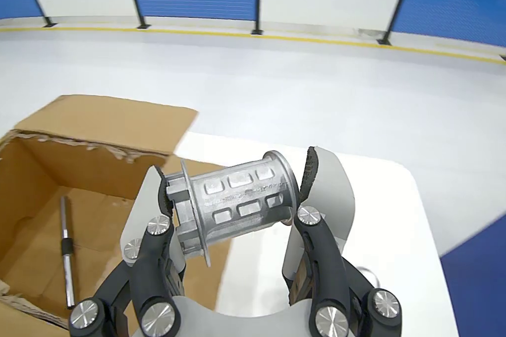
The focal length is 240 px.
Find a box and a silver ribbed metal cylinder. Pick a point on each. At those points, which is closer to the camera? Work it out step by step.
Box: pixel (99, 123), depth ≈ 39.5 cm
Silver ribbed metal cylinder: pixel (230, 208), depth ≈ 14.8 cm
Depths: 14.8 < 39.5
Closer to the camera: silver ribbed metal cylinder
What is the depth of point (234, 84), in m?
2.028
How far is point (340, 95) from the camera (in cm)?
196.8
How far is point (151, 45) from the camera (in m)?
2.504
